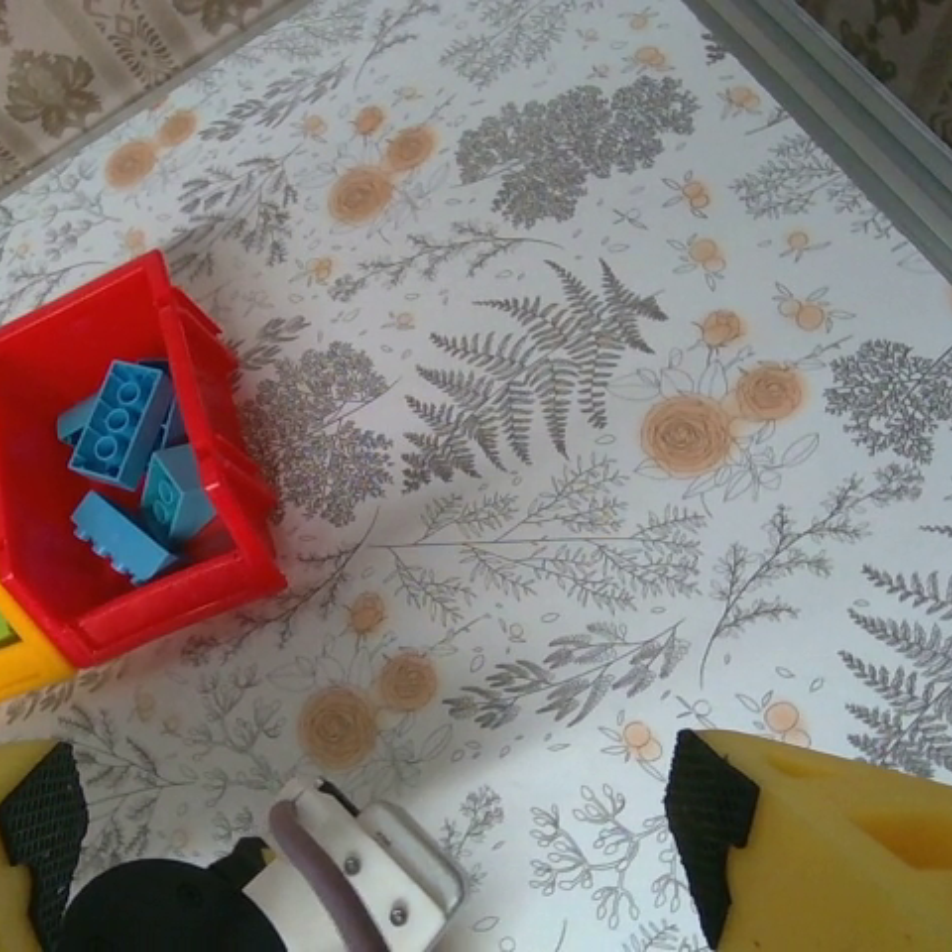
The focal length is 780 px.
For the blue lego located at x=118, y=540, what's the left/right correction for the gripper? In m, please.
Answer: It comes to 0.13 m to the left.
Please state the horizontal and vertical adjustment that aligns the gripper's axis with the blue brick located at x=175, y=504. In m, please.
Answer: It's 0.10 m to the left and 0.12 m down.
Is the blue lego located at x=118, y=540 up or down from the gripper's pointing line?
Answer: For pointing at the blue lego located at x=118, y=540, the required vertical shift in the end effector's frame is down.
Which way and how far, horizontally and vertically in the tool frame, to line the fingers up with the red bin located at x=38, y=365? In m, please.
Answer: In the gripper frame, pointing the fingers straight at the red bin located at x=38, y=365 calls for a shift of 0.18 m to the left and 0.06 m down.
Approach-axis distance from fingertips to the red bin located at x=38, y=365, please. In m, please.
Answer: Looks like 0.35 m.
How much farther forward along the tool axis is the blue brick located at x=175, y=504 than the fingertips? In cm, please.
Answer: About 30 cm along the axis.
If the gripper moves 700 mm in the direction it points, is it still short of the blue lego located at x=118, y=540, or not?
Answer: No
